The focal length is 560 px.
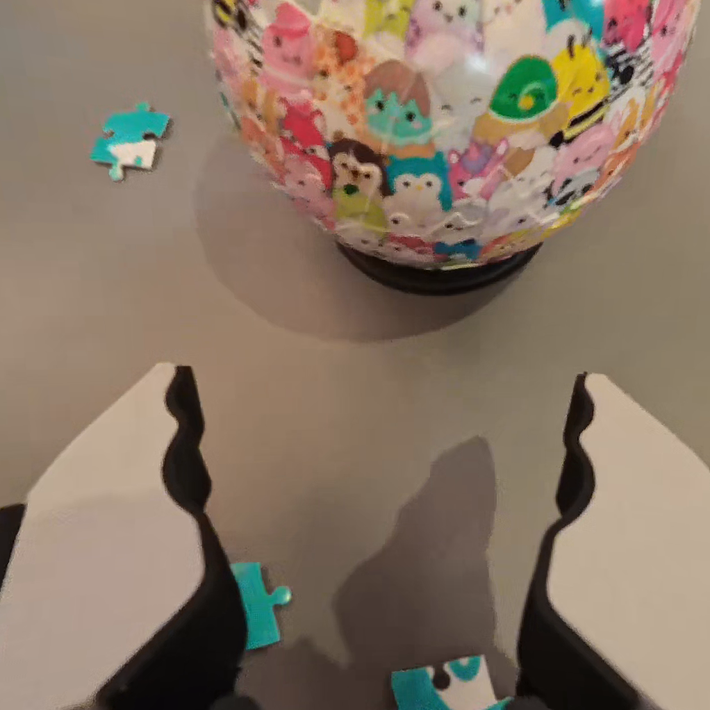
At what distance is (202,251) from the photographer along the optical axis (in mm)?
235

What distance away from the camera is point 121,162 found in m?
0.254

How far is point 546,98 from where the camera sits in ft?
0.389

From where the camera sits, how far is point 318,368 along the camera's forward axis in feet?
0.680

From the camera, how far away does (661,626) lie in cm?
6.3

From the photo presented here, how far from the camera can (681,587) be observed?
6.8cm
